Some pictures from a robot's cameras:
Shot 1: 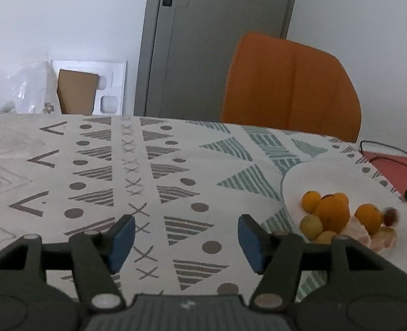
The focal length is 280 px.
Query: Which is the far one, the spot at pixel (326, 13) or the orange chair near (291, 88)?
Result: spot at pixel (326, 13)
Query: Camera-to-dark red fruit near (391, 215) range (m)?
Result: 0.288
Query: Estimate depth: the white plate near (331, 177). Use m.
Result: 0.358
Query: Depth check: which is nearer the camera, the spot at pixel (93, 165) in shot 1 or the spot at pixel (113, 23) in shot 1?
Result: spot at pixel (93, 165) in shot 1
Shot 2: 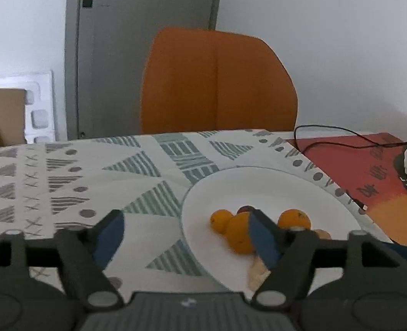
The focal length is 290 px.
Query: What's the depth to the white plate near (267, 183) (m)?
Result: 0.369
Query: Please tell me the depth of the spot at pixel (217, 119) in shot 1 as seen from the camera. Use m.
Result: 1.857
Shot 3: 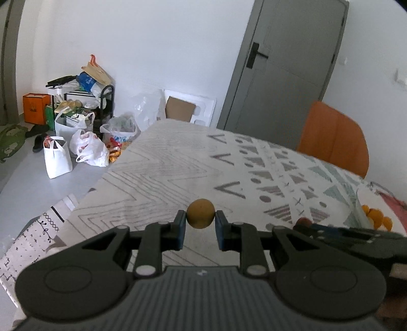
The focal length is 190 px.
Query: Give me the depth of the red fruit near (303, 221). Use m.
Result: 0.222
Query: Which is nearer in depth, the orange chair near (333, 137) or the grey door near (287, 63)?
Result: orange chair
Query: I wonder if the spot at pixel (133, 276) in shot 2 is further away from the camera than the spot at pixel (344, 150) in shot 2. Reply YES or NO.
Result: NO
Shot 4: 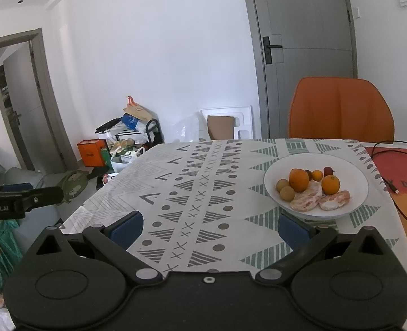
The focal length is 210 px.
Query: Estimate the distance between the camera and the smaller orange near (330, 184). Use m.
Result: 0.343
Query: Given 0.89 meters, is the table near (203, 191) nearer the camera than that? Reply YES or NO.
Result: YES
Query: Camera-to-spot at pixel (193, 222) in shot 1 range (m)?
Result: 0.274
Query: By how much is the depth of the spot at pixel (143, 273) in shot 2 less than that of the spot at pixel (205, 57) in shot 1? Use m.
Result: 1.350
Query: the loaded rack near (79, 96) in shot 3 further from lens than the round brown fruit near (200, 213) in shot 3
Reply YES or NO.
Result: YES
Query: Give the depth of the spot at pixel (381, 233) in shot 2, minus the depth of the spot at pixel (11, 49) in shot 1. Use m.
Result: -0.943
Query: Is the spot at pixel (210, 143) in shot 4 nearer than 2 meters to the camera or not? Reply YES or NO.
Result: YES
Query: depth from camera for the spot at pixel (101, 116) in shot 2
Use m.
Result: 1.650
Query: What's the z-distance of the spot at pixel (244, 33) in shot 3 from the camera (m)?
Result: 1.242
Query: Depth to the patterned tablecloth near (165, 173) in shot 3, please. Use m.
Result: 0.269
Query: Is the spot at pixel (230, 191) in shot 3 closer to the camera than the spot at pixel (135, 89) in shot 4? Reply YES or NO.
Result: YES
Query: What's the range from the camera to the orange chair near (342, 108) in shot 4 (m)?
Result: 0.730
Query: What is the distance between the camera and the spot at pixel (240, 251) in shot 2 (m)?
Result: 0.281
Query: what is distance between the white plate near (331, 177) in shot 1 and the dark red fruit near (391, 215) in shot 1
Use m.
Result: 0.102
